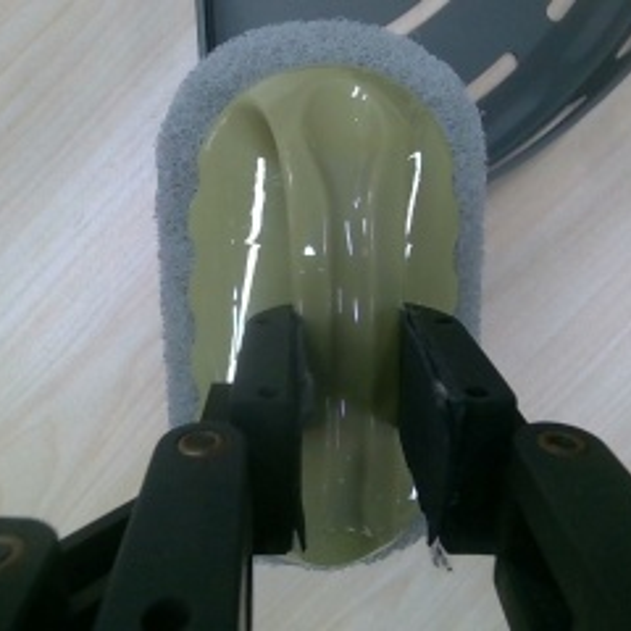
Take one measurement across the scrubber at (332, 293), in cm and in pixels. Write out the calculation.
Physical size ≈ 8.0 cm
Opposite edges: (161, 293), (479, 293)
Size in pixels = 479 - 161 = 318 px
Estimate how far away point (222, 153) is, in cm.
11.1
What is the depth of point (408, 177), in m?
0.110
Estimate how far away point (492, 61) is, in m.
0.246
